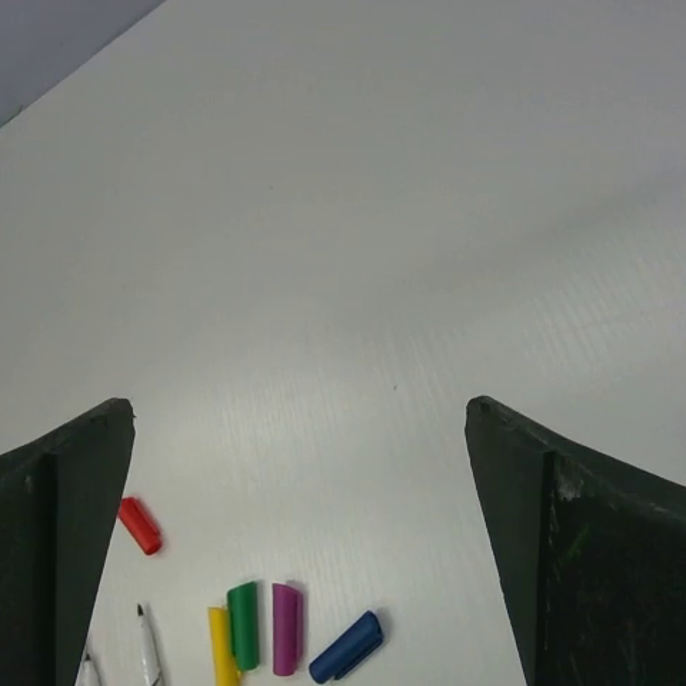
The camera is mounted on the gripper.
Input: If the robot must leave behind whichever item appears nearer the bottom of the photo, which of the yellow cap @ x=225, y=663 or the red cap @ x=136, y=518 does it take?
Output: the red cap
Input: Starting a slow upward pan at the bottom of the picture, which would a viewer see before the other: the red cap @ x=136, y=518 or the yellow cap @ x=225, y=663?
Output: the yellow cap
